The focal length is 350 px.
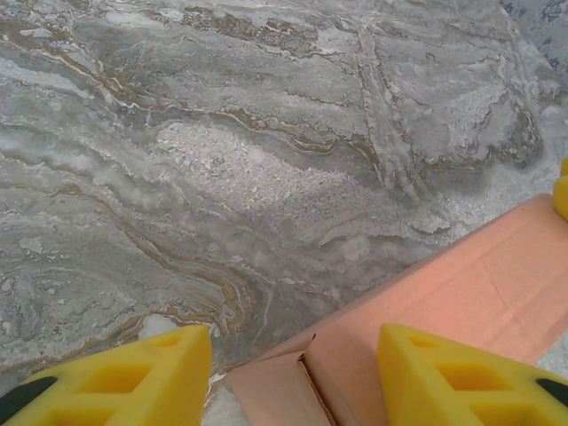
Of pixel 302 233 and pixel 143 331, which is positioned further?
pixel 302 233

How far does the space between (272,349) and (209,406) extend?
42mm

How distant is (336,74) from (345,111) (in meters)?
0.04

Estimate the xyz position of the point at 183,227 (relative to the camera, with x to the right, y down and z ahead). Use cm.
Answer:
(-6.1, 0.8, 20.2)

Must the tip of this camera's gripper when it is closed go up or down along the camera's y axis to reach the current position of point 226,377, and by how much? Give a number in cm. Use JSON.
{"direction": "down", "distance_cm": 4.9}

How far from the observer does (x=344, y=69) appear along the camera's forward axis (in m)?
0.31

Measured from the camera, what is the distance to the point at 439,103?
34.6 cm

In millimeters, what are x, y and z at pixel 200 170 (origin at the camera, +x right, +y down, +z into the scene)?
(-56, -27, 221)

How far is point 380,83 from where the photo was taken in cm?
32.5

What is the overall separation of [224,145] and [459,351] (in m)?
0.20

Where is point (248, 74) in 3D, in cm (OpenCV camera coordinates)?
(-3.1, -10.8, 27.0)

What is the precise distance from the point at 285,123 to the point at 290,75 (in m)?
0.05

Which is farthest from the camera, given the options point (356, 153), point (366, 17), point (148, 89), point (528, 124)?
point (528, 124)

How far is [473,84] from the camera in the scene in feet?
1.26

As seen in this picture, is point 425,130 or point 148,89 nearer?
point 148,89

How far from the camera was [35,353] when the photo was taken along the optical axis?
154mm

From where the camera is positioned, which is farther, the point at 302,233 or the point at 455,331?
the point at 302,233

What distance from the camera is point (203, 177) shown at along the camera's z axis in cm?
22.0

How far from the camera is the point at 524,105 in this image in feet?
1.33

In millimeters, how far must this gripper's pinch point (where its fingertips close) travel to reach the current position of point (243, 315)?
106

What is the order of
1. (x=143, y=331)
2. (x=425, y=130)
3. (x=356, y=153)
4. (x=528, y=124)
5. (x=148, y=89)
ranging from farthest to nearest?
(x=528, y=124)
(x=425, y=130)
(x=356, y=153)
(x=148, y=89)
(x=143, y=331)

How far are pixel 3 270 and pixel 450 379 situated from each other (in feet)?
0.63

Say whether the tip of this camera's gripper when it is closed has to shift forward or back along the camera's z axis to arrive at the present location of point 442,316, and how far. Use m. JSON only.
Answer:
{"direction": "forward", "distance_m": 0.019}

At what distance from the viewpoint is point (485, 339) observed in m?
0.11

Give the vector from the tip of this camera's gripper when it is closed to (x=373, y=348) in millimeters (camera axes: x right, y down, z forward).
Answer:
(23, 4, 7)

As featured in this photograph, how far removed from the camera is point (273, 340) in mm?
193

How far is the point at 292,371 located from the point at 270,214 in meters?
0.13
